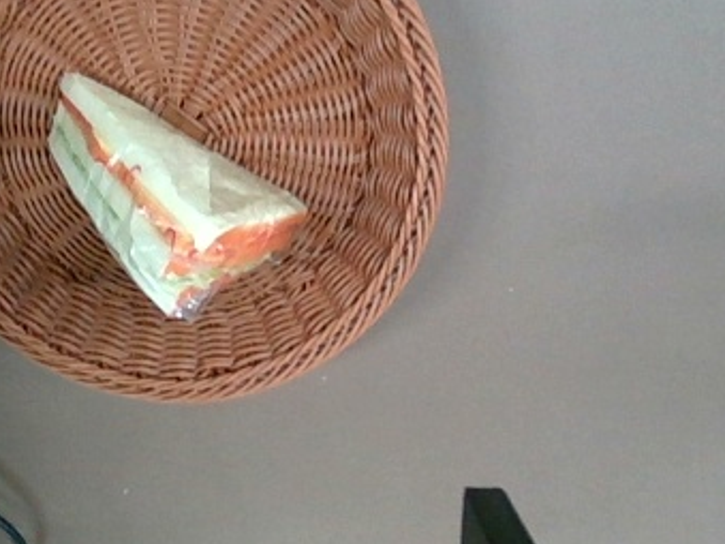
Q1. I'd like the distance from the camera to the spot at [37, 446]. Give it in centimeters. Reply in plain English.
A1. 54.0 cm from the camera.

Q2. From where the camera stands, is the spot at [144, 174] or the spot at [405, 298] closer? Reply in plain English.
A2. That's the spot at [144, 174].

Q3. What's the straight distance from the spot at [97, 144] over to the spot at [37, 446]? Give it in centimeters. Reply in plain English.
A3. That's roughly 23.9 cm.

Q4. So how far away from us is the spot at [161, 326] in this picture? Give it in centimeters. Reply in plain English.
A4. The depth is 49.8 cm.

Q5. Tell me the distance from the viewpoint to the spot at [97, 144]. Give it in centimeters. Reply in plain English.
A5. Roughly 40.9 cm from the viewpoint.

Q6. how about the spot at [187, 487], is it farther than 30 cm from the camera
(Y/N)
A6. Y.

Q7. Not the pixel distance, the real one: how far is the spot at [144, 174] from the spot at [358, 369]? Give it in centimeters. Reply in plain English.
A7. The distance is about 20.4 cm.

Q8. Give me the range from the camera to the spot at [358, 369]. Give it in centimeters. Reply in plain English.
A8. About 53.1 cm from the camera.

